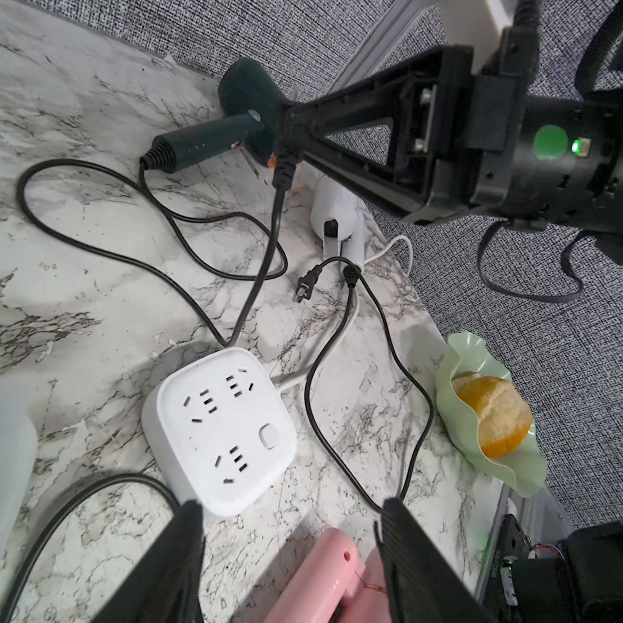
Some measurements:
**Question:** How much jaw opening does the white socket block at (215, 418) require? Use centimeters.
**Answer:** 9.7 centimeters

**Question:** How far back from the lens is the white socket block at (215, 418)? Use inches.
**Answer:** 9.2 inches

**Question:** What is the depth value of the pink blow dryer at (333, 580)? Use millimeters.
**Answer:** 235 millimeters

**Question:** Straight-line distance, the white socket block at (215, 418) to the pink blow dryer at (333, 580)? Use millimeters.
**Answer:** 130 millimeters

